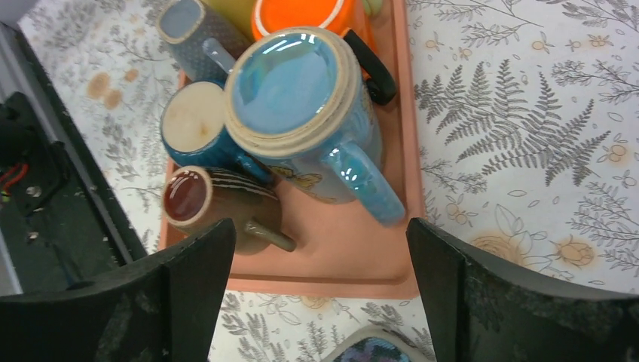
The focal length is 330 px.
TCP lateral offset to the handle near [353, 167]: Right by 1.8 centimeters
the blue mug near [198, 142] camera range: 25.5 centimeters
the brown cup distance along gripper axis: 4.9 centimeters
left or right from the gripper to the brown cup: Left
the tray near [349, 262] distance along gripper axis: 3.8 centimeters
the tray left-right relation to gripper: Right
the blue mug near [198, 142] lateral offset from jaws: Left by 9.7 centimeters
